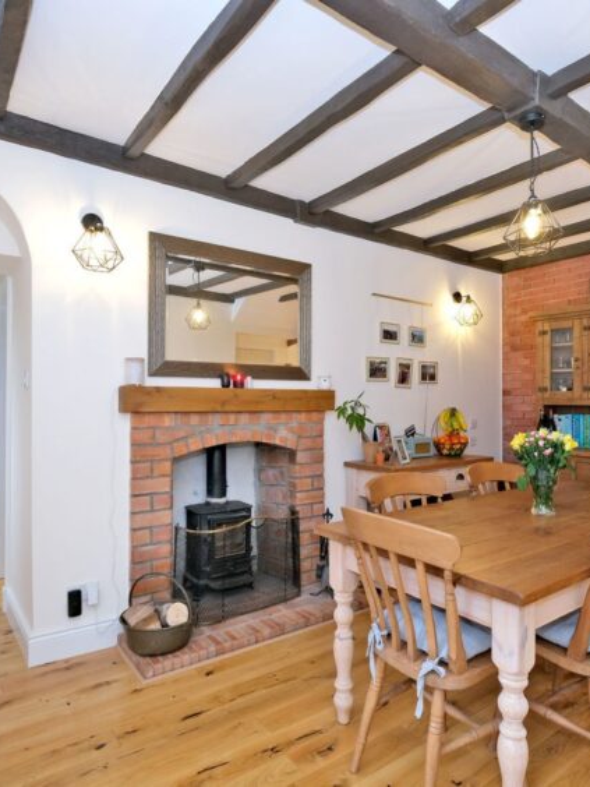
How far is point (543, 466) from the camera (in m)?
2.410
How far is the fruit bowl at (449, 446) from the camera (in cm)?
418.8
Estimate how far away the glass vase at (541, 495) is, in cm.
243.9
